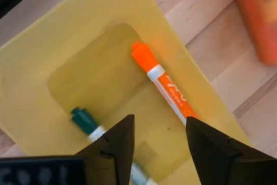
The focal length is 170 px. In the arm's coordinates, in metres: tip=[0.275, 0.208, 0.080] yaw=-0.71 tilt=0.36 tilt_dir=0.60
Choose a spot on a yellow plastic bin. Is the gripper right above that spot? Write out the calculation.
Yellow plastic bin: at (28, 67)
Going straight down, the gripper lands at: (150, 111)
Offset right in the picture ≈ -0.123 m
Offset up in the picture ≈ 0.046 m
Picture right, in the arm's axes = (cos(yaw), sin(yaw)) = (cos(-0.71), sin(-0.71)) = (0.758, -0.652)
Picture up, in the arm's axes = (-sin(yaw), cos(yaw)) = (0.652, 0.758)
Move = offset right * picture right + offset up * picture up = -0.123 * (0.758, -0.652) + 0.046 * (0.652, 0.758) = (-0.063, 0.115) m
Target = tip + move = (0.275, 0.208) + (-0.063, 0.115) = (0.212, 0.323) m
Distance to move = sqrt((-0.063)^2 + 0.115^2) = 0.131 m
Lined up (within 0.02 m)? 0.131 >= 0.02, so no
